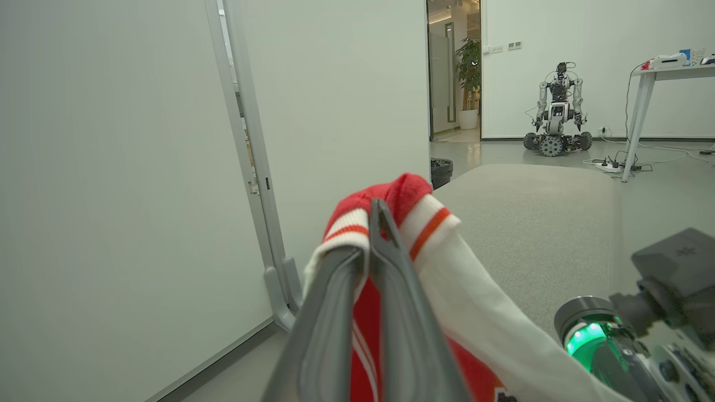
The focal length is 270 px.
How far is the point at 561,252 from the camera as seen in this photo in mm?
507

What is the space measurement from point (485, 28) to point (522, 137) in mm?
1486

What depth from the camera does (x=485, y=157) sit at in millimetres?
3066

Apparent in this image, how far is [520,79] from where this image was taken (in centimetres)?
335.8

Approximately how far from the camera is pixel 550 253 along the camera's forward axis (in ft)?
1.657

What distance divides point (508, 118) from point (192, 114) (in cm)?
389.1

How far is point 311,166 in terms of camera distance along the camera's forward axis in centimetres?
90.3

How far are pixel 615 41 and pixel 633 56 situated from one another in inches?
8.94

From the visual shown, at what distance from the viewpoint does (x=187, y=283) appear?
0.657 metres

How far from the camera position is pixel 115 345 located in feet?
1.821

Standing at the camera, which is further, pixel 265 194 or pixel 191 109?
pixel 265 194

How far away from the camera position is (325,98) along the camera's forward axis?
35.80 inches

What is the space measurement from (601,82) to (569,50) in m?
0.490

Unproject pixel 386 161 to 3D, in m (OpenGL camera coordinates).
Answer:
(0.129, 0.140, -1.205)

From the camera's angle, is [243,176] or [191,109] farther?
[243,176]

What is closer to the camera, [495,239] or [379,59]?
[495,239]

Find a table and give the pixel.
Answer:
(689, 72)

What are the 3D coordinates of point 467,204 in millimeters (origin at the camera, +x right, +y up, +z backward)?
(313, -32, -777)
